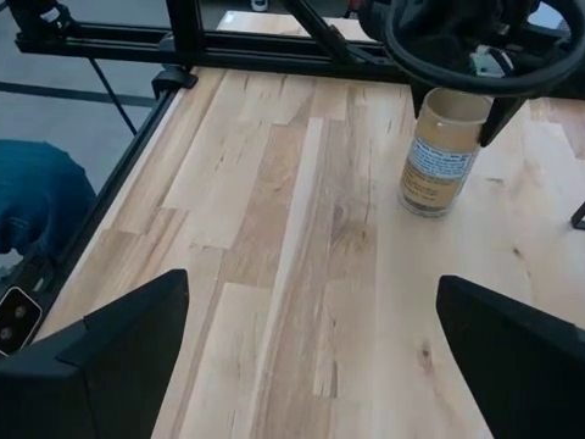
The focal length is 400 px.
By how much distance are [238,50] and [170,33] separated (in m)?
0.10

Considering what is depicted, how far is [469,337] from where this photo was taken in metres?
0.09

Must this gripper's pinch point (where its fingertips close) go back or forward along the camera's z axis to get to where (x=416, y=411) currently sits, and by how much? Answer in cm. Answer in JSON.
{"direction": "forward", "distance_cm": 17.5}

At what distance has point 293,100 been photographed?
1.729ft

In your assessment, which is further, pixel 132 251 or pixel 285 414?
pixel 132 251

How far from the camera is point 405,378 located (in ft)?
0.98

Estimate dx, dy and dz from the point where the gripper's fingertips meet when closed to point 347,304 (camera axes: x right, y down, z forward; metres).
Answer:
(0.040, 0.053, 0.228)

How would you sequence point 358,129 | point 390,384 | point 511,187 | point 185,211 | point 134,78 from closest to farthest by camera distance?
1. point 390,384
2. point 185,211
3. point 511,187
4. point 358,129
5. point 134,78

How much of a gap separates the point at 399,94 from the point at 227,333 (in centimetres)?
39.3

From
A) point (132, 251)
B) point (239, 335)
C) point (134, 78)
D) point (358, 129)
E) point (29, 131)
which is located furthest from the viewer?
point (134, 78)

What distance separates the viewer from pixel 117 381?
6.7 centimetres

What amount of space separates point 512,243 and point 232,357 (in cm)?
28.1

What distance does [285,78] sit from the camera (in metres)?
0.56

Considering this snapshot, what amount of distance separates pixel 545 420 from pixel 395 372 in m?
0.24

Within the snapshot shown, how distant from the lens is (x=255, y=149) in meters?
0.46

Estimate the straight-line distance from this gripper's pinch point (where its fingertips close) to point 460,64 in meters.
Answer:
0.20

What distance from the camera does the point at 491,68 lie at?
0.920 ft

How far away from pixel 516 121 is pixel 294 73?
297 mm

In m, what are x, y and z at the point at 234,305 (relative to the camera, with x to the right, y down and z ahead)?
(-0.050, 0.073, 0.334)

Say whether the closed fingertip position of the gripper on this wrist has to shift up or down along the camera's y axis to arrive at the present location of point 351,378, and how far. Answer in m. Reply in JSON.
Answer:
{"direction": "down", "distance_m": 0.101}

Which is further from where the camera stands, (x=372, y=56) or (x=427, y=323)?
(x=372, y=56)

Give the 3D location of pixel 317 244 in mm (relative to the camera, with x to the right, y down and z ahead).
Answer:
(23, 24, 377)

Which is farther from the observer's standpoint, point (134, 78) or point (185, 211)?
point (134, 78)

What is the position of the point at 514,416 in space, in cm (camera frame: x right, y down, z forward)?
(4.4, 3.9, 7.9)

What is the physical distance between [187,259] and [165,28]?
16.75 inches

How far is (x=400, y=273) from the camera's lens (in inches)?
14.07

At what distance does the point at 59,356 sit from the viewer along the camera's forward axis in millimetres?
59
